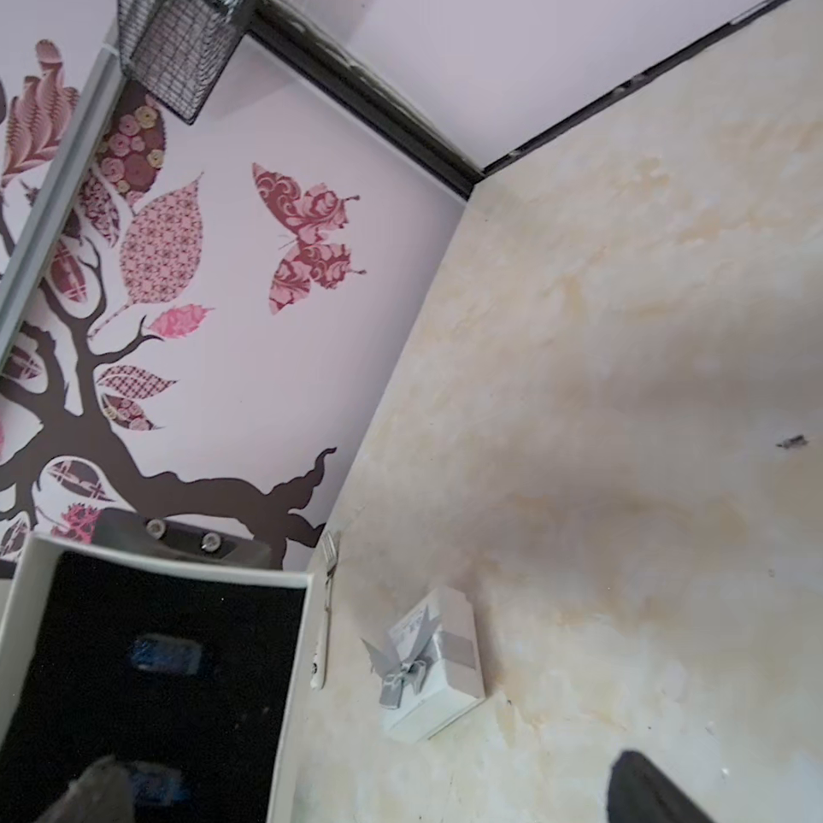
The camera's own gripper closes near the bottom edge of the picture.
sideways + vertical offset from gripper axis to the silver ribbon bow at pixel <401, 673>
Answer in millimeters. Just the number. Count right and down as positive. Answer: [18, 209]
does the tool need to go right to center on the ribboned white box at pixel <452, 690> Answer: yes
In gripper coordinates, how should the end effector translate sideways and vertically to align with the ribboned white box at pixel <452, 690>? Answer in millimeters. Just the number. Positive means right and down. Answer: [49, 192]
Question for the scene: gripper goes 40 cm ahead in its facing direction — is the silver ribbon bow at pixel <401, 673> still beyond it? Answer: no
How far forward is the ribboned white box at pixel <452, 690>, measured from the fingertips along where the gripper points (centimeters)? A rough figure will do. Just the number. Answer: 20
